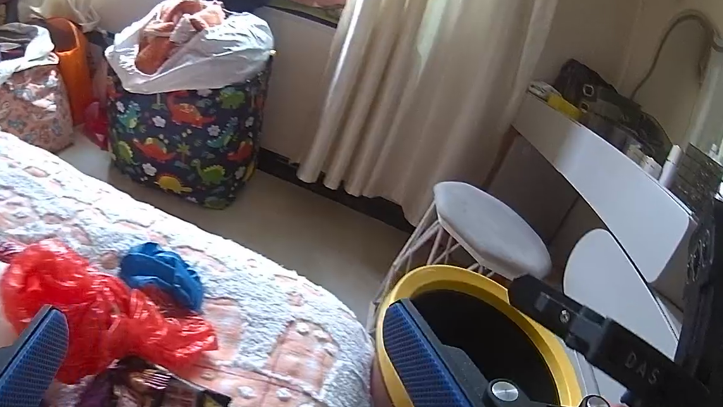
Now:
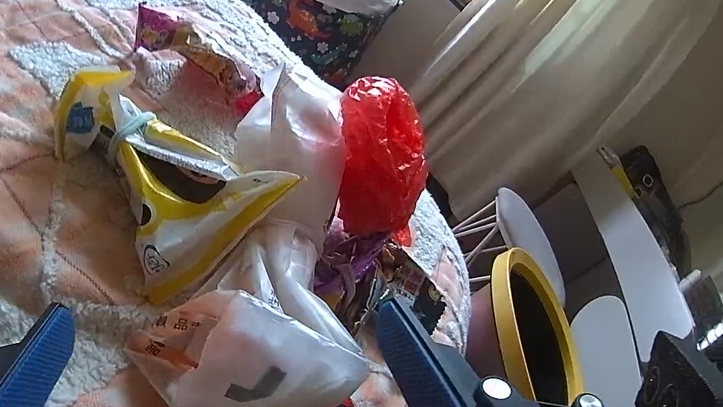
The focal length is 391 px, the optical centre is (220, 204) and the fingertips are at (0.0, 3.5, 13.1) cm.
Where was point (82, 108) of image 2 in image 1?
out of view
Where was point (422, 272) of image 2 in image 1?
[195, 386]
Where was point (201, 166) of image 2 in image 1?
out of view
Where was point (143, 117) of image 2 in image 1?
out of view
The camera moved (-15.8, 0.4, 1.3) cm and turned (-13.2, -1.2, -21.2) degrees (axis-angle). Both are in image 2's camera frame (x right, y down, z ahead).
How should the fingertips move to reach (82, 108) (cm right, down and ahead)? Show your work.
Same point in image 1: out of view, so can't triangulate
Depth by eye ≈ 15.6 cm
Right of the camera ≈ -5.9 cm
Down from the camera ≈ -4.1 cm
Offset = (right, down, depth) − fingertips = (-5.9, -4.1, 15.6) − (0.0, 3.5, 13.1) = (-5.9, -7.6, 2.5) cm
Between the fingers? no
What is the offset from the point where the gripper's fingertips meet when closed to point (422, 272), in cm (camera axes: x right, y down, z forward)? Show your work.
Same point in image 1: (195, 386)
Lens distortion: too large to triangulate
Depth by eye ≈ 20.6 cm
Right of the camera ≈ 11.9 cm
Down from the camera ≈ 4.0 cm
Offset = (right, down, depth) − fingertips = (11.9, 4.0, 20.6) − (0.0, 3.5, 13.1) = (11.9, 0.5, 7.5) cm
Between the fingers? no
